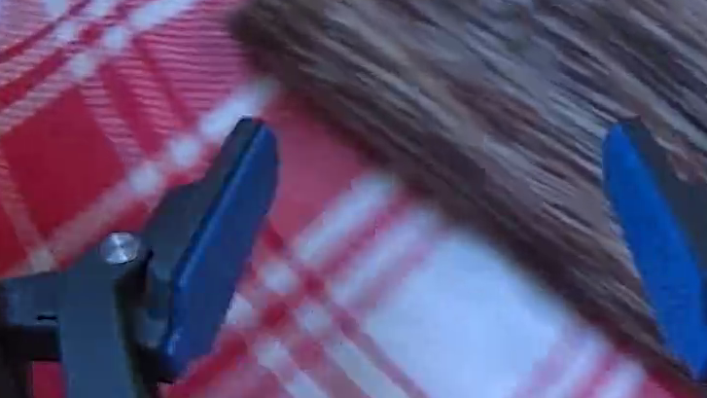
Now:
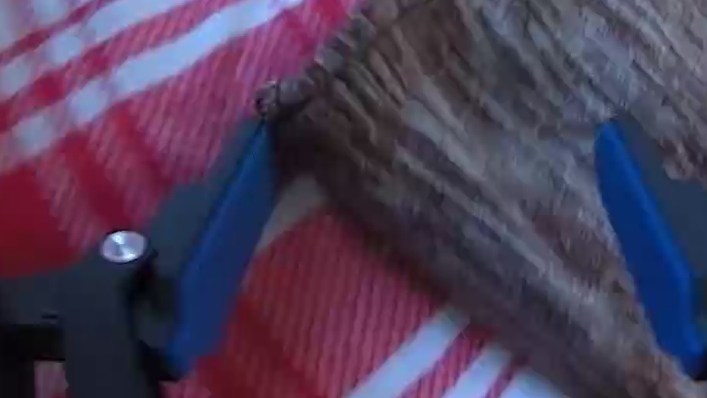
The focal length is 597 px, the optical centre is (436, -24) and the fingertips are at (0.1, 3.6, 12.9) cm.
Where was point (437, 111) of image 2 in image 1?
[360, 9]
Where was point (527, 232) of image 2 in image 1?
[448, 98]
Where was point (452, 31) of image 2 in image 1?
out of view
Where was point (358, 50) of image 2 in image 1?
out of view
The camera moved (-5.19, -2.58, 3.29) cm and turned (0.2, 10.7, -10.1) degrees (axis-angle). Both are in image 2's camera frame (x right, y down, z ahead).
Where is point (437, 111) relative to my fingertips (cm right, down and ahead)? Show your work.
In image 1: (360, 9)
Lens distortion: small
Without the rotation = (360, 9) rotated by (-0.2, -10.7, 10.1) degrees = (238, -12)
Parallax in x = 238 - 437 = -199 px
Pixels from centre = 238 - 436 = -198 px
Depth = (focal length × move right - pixels from centre × move ahead) / parallax = (597 × (-5.19) - (-198) × 3.29) / (-199) = (-3098.43 - (-651.42)) / (-199) = -2447.01 / (-199) = 12.3 cm
Right of the camera = (x - centre x) × depth / focal length = (437 - 436) × 12.3 / 597 = 0.0 cm
Down from the camera = (y - centre y) × depth / focal length = (111 - (-24)) × 12.3 / 597 = 2.8 cm
Offset = (right, down, depth) - fingertips = (0.0, 2.8, 12.3) - (0.1, 3.6, 12.9) = (-0.1, -0.8, -0.6) cm
Between the fingers? yes
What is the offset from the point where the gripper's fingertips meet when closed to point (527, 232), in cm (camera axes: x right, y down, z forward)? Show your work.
In image 1: (448, 98)
Lens distortion: significant, but it mostly cancels in the depth
Without the rotation = (448, 98) rotated by (-0.2, -10.7, 10.1) degrees = (314, 93)
Parallax in x = 314 - 527 = -213 px
Pixels from centre = 314 - 436 = -122 px
Depth = (focal length × move right - pixels from centre × move ahead) / parallax = (597 × (-5.19) - (-122) × 3.29) / (-213) = (-3098.43 - (-401.38)) / (-213) = -2697.05 / (-213) = 12.7 cm
Right of the camera ≈ 2.1 cm
Down from the camera ≈ 5.9 cm
Offset = (right, down, depth) - fingertips = (2.1, 5.9, 12.7) - (0.1, 3.6, 12.9) = (2.0, 2.3, -0.2) cm
Between the fingers? no
